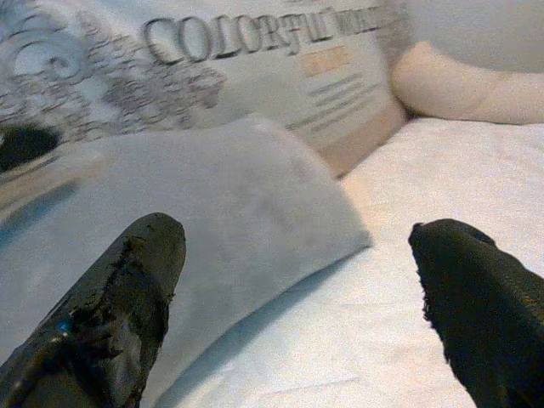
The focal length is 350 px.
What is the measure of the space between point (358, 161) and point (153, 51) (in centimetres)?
48.1

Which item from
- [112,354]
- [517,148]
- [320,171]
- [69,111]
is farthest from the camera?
[517,148]

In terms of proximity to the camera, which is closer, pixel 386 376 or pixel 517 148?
pixel 386 376

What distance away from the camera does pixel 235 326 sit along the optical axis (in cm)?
35.8

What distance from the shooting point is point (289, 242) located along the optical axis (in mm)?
349

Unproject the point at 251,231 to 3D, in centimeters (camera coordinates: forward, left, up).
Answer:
(32.3, 1.9, -2.8)

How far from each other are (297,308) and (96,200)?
22.7 cm

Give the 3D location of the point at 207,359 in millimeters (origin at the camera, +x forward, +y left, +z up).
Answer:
(326, 60, -149)

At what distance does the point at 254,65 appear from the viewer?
51.5cm

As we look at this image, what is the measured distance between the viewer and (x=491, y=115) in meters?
0.871

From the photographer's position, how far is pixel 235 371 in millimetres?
311

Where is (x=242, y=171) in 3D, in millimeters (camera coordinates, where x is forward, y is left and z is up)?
(344, 28, 30)

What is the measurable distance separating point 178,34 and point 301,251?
0.306 metres

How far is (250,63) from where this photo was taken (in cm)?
50.8

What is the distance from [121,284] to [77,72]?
36.0cm

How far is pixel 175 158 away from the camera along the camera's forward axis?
0.322 m

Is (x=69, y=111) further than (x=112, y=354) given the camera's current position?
Yes

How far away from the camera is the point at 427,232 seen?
0.092 meters

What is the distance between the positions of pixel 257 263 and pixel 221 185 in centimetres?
8.0

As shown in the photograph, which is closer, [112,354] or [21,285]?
[112,354]

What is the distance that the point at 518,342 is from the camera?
0.202 ft

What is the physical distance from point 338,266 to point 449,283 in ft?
1.162

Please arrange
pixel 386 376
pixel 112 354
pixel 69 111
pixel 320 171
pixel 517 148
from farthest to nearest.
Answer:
1. pixel 517 148
2. pixel 320 171
3. pixel 69 111
4. pixel 386 376
5. pixel 112 354
